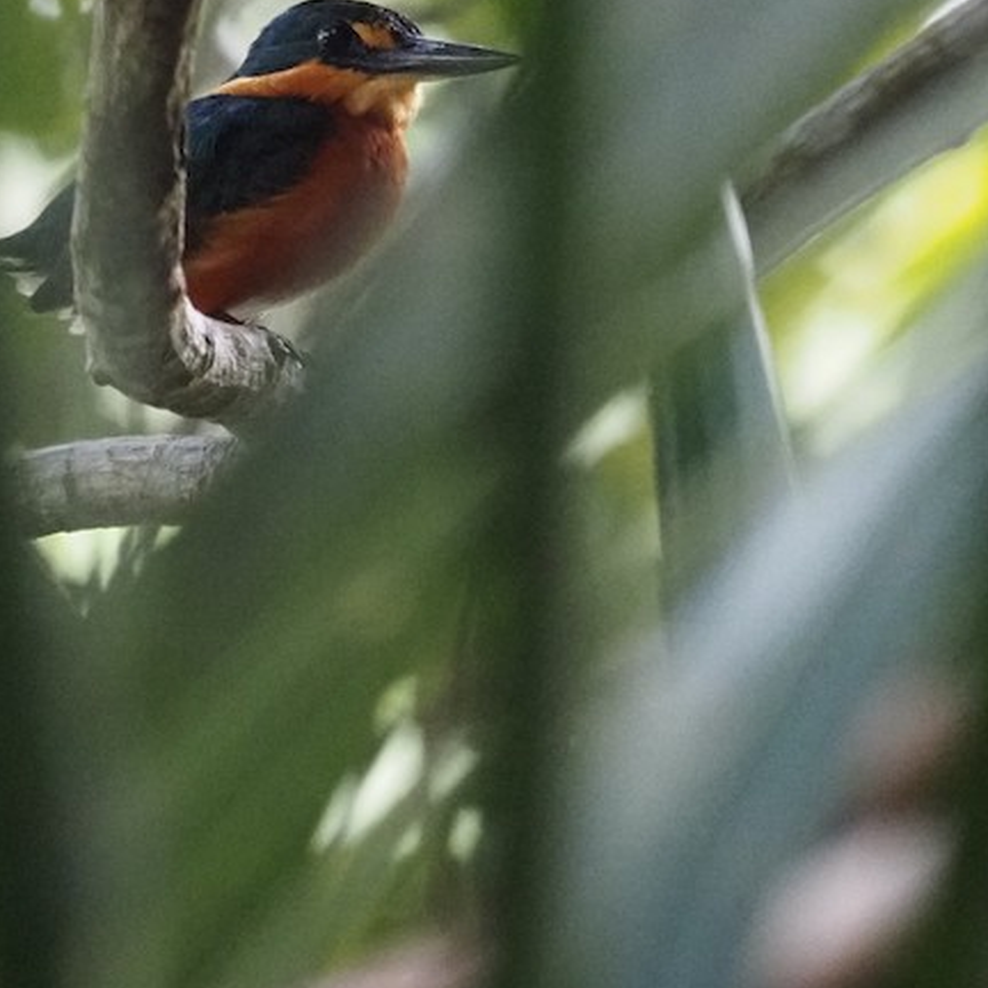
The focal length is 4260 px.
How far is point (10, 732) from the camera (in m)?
0.32
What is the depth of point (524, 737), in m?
0.32
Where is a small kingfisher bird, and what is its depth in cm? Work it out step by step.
Pixel: (277, 158)
Edge pixels: (35, 307), (474, 44)
Apparent span = √((474 - 35)² + (307 - 44)²) = 512 px
Physical span ≈ 9.3 cm
Depth = focal length × physical span / apparent span = 4260 × 9.3 / 512 = 77.4 cm
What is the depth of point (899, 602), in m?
0.34
